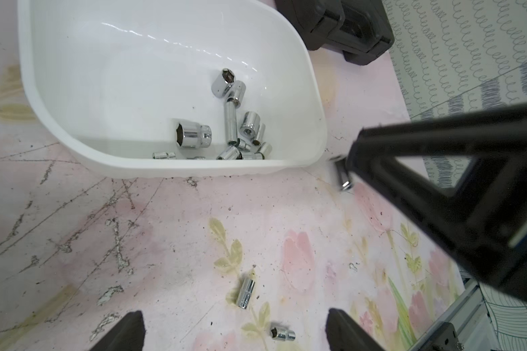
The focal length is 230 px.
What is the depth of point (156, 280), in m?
0.190
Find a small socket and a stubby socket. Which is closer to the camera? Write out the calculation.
Small socket: pixel (249, 127), depth ≈ 25.5 cm
Stubby socket: pixel (193, 133), depth ≈ 21.5 cm
Compare the depths: 21.5 < 25.5
Answer: stubby socket
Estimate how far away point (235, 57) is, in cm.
28.2
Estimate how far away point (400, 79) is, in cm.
61.8
